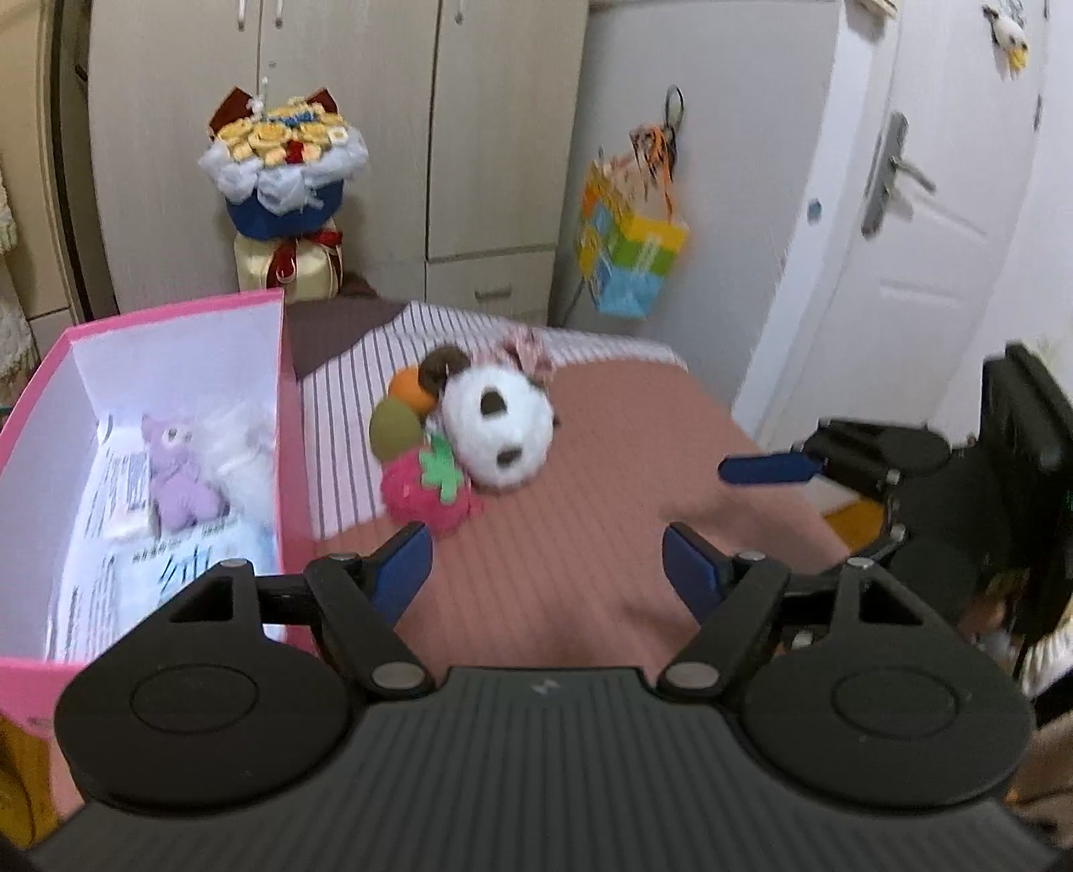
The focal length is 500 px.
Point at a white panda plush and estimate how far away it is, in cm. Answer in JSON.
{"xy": [497, 419], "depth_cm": 32.3}
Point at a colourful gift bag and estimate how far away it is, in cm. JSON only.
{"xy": [631, 237], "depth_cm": 77.9}
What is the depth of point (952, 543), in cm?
15.5
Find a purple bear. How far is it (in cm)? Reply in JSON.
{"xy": [184, 501], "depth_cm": 26.5}
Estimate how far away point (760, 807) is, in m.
0.036
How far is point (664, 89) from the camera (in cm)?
78.8
